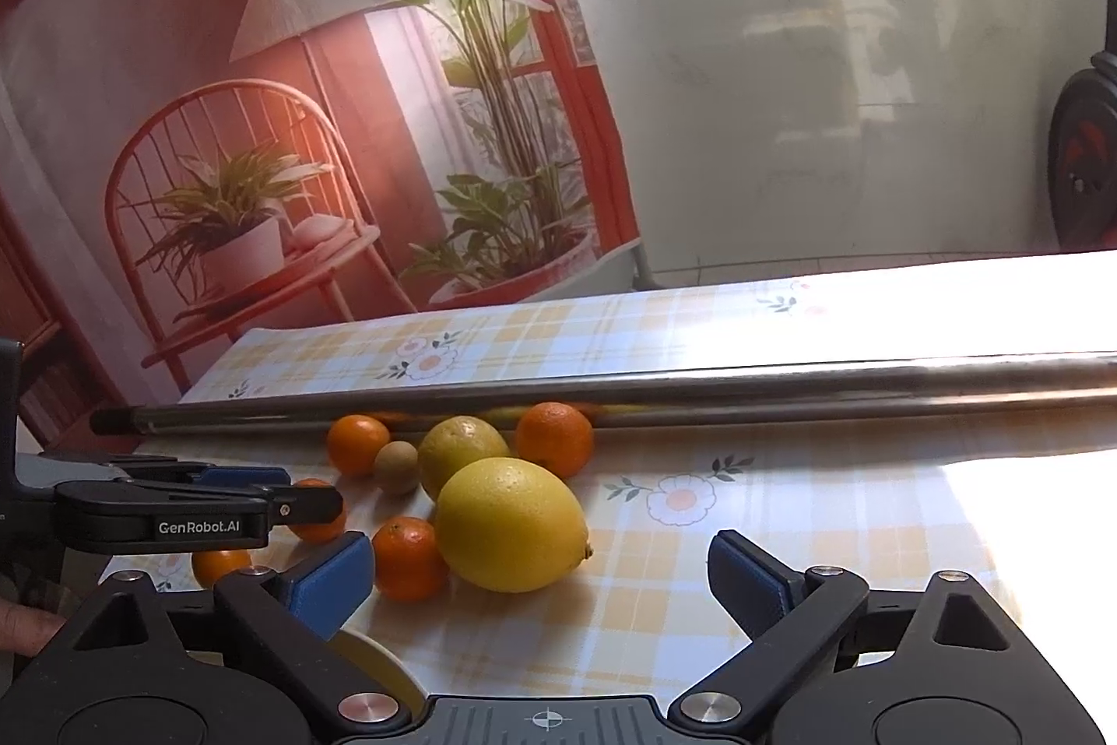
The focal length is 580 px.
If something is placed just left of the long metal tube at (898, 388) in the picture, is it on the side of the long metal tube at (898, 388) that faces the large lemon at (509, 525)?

yes

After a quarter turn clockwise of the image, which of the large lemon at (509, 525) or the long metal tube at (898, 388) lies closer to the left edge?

the large lemon

